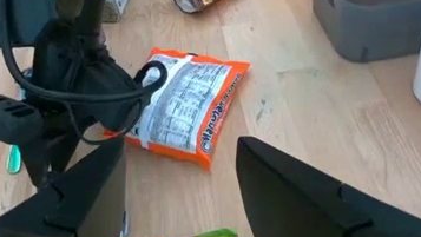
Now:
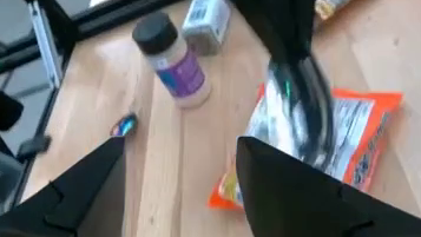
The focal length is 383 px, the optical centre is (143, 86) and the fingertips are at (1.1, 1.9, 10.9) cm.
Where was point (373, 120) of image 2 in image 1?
[228, 80]
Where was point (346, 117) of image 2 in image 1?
[210, 76]
